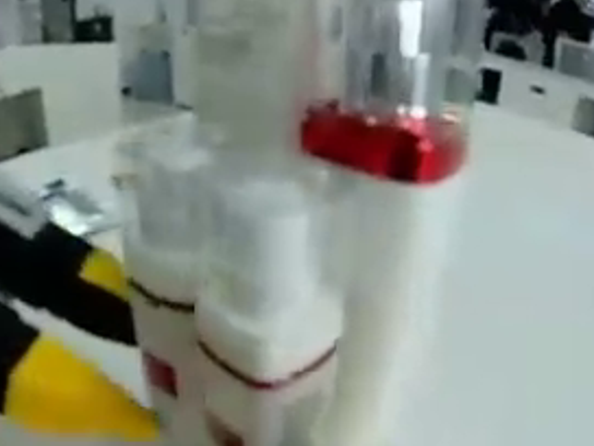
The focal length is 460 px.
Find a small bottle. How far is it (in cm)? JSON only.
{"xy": [267, 309], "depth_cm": 9.5}
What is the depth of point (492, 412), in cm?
19.2
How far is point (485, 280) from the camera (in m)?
0.292
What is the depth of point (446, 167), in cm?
9.5
